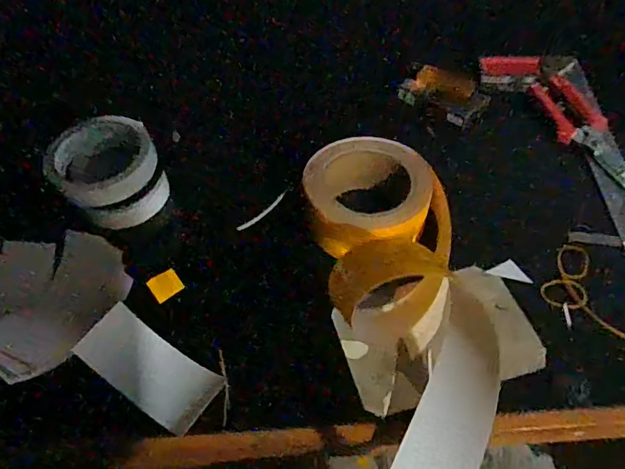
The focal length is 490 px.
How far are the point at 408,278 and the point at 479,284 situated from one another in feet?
0.203

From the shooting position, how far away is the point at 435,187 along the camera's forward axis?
17.13 inches

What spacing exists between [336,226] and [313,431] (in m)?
0.170

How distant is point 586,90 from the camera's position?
0.571 m

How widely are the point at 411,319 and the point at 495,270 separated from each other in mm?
96

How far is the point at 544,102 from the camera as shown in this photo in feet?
1.835

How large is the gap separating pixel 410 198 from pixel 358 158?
0.063 metres

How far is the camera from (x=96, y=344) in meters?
0.376

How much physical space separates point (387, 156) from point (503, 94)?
8.43 inches

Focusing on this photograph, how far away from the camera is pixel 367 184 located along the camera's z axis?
0.448 metres

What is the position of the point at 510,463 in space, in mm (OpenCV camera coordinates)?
(416, 480, 1027)

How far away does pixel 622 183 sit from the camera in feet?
1.588

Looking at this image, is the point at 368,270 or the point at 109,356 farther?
the point at 368,270

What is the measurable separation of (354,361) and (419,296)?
0.078m

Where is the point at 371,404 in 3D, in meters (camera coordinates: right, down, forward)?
(0.044, 0.126, 0.364)

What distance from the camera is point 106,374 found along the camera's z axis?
0.364m

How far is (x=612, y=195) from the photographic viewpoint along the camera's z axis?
1.577 ft

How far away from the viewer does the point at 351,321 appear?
406 mm

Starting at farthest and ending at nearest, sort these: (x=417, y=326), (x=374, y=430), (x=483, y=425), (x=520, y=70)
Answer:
(x=520, y=70) → (x=417, y=326) → (x=374, y=430) → (x=483, y=425)

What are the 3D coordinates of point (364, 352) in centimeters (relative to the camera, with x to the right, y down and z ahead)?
(4.2, 9.5, 39.0)

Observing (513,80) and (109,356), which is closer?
(109,356)

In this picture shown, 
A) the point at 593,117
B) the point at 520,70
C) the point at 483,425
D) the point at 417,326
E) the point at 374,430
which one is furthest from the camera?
the point at 520,70

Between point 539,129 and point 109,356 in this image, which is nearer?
point 109,356
